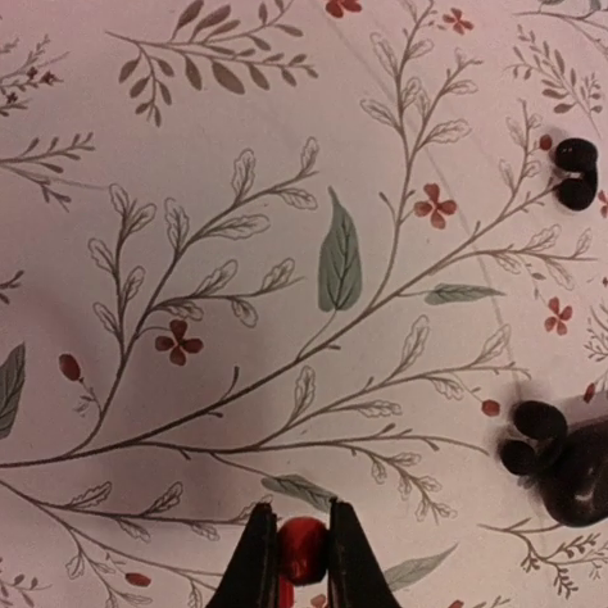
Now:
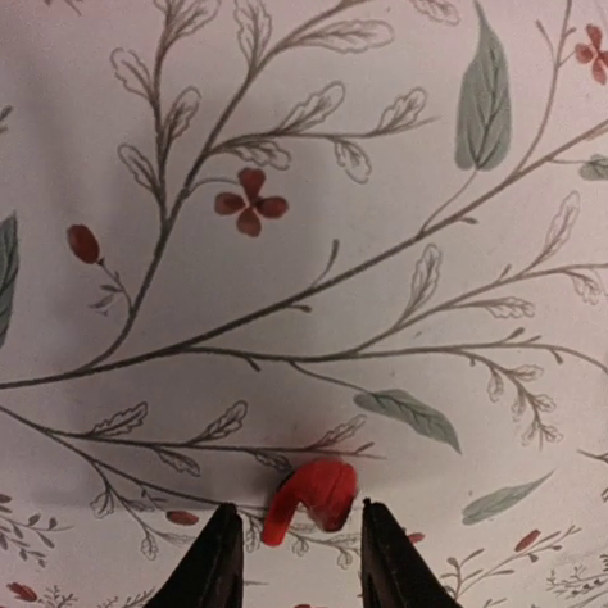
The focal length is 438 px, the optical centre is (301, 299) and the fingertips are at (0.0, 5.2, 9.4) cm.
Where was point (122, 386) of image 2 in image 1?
[93, 469]
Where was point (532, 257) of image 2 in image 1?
[392, 369]
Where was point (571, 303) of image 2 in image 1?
[435, 401]
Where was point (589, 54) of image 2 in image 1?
[428, 208]
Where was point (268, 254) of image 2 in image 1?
[191, 377]
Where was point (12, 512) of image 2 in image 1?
[1, 572]
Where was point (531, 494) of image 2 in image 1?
[440, 566]
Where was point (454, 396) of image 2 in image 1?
[343, 480]
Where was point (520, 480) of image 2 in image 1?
[424, 552]
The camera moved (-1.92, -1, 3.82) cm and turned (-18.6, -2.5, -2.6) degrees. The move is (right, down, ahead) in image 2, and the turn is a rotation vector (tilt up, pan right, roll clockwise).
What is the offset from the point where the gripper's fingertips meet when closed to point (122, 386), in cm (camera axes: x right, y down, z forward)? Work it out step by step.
Same point in image 1: (93, 469)
Lens distortion: too large to triangulate
Estimated depth ≈ 8.7 cm
Right of the camera ≈ -3.8 cm
Down from the camera ≈ 1.9 cm
From the fingertips = (right, down, depth) - fingertips = (-3.8, 1.9, 8.7) - (0.0, 5.2, 9.4) = (-3.8, -3.3, -0.7) cm
Between the fingers? no
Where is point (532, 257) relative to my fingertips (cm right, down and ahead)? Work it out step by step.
Same point in image 1: (392, 369)
Lens distortion: too large to triangulate
Estimated depth ≈ 8.8 cm
Right of the camera ≈ 5.2 cm
Down from the camera ≈ -0.9 cm
From the fingertips = (right, down, depth) - fingertips = (5.2, -0.9, 8.8) - (0.0, 5.2, 9.4) = (5.2, -6.1, -0.6) cm
Between the fingers? no
